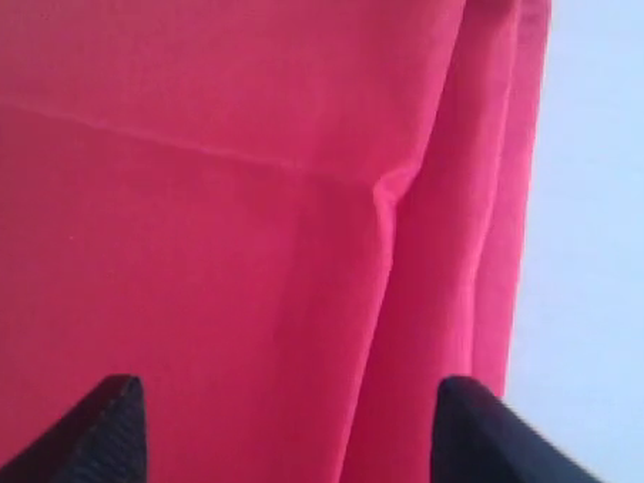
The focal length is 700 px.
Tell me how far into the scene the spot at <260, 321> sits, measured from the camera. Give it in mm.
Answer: Approximately 209 millimetres.
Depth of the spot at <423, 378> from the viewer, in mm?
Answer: Somewhere near 198 millimetres.
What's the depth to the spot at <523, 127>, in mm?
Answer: 201 millimetres from the camera.
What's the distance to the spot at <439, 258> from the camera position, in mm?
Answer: About 196 millimetres.
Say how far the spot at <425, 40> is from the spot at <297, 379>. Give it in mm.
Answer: I'd say 104 millimetres.
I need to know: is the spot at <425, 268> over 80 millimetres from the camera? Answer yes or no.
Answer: yes
